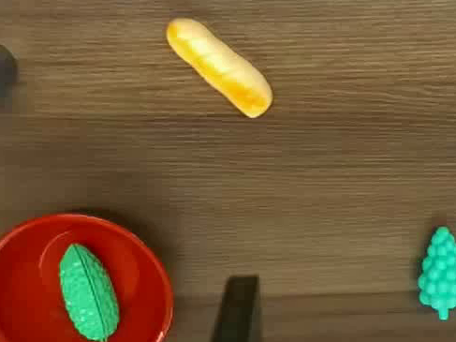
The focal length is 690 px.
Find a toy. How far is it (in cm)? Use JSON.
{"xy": [441, 279], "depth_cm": 61.7}
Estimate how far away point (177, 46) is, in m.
0.54
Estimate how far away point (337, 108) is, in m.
0.58
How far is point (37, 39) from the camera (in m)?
0.54
